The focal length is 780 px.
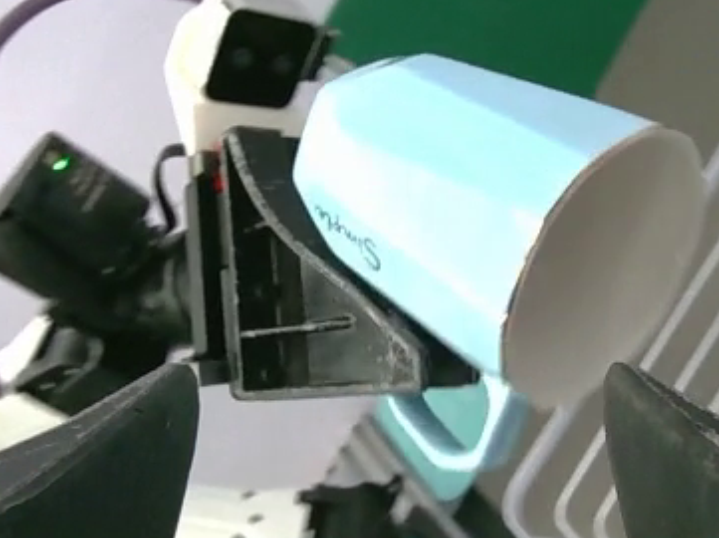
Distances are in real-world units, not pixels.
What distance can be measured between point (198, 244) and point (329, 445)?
2.278 ft

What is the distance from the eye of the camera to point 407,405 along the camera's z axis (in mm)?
238

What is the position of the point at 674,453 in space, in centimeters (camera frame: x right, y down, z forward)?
(4.5, 2.6, 10.7)

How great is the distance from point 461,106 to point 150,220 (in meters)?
0.200

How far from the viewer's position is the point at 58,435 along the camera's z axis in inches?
4.18

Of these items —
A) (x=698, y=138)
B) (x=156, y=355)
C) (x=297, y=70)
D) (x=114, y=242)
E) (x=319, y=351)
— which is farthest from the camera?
(x=698, y=138)

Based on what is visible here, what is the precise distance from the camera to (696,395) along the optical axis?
52.2 cm

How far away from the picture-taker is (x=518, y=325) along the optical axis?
173 mm

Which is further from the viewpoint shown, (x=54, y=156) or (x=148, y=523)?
(x=54, y=156)

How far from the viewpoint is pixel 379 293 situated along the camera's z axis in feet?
0.768

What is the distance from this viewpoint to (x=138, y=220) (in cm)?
34.6

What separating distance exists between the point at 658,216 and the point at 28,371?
0.344 metres

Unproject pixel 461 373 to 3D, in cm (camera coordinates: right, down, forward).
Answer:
(3.0, 3.0, 22.6)

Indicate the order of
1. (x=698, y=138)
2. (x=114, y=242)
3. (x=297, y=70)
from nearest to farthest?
(x=297, y=70)
(x=114, y=242)
(x=698, y=138)

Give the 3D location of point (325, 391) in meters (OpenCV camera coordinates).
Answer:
(-0.010, 0.038, 0.247)

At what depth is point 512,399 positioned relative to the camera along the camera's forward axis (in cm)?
20.9

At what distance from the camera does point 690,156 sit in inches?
7.37

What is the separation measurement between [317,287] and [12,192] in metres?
0.144

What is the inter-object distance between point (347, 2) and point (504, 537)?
51.9 cm

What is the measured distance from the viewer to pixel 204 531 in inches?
22.88

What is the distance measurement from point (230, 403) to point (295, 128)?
2.061 feet

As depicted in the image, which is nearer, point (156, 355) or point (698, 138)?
point (156, 355)

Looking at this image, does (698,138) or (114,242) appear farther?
(698,138)
